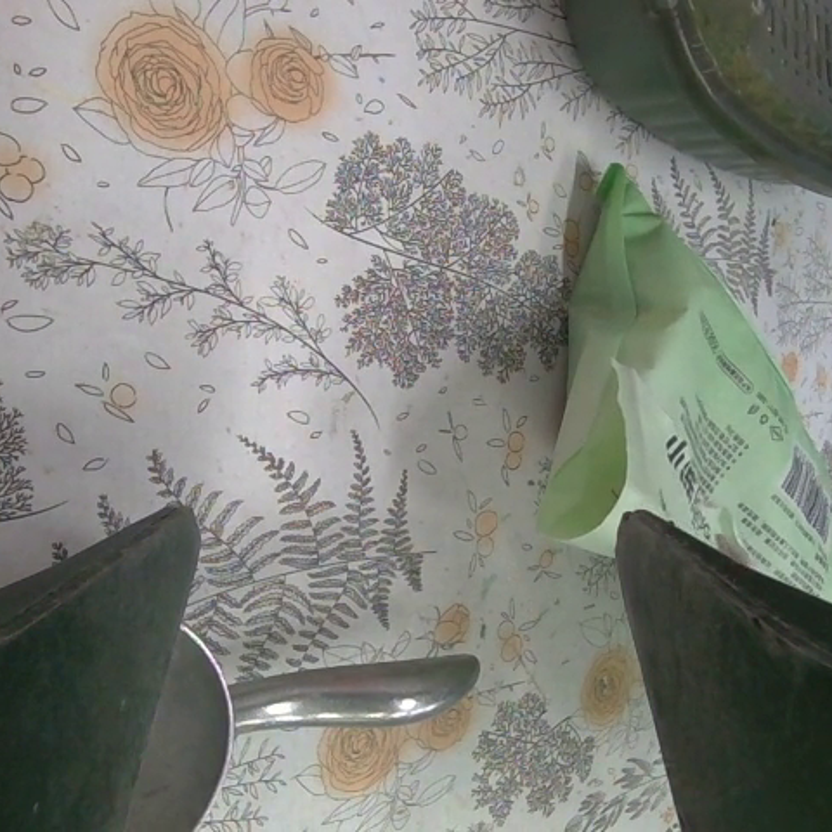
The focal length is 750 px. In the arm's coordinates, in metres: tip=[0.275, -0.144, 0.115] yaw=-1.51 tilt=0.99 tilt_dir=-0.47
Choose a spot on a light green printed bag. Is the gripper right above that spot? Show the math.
Light green printed bag: pixel (682, 441)
Going straight down, the gripper lands at: (200, 463)
Offset right in the picture ≈ 0.193 m
Offset up in the picture ≈ 0.000 m
Picture right, in the arm's axes = (cos(yaw), sin(yaw)) = (cos(-1.51), sin(-1.51)) = (0.061, -0.998)
Picture up, in the arm's axes = (-sin(yaw), cos(yaw)) = (0.998, 0.061)
Move = offset right · picture right + offset up · picture up = 0.193 · (0.061, -0.998) + 0.000 · (0.998, 0.061) = (0.012, -0.193) m
New position = tip + move = (0.275, -0.144) + (0.012, -0.193) = (0.287, -0.337) m
Distance to move = √(0.012² + (-0.193)²) = 0.193 m
Lined up (within 0.02 m)? 0.193 ≥ 0.02, so no
